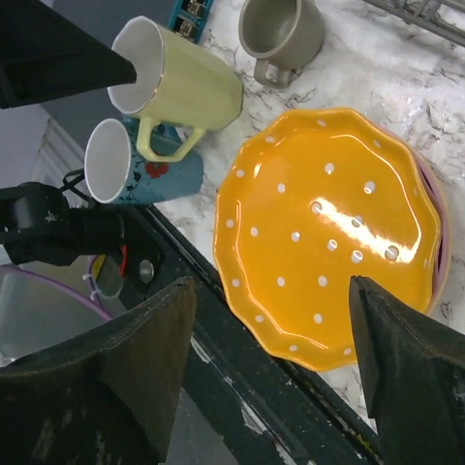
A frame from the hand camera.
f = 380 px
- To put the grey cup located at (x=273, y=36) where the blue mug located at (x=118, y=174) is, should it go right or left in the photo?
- Left
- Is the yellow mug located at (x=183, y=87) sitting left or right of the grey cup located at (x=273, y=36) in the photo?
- Left
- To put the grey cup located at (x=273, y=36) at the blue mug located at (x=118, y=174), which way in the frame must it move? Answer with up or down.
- Down
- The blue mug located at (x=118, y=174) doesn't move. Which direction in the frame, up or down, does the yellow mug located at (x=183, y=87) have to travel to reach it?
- Down
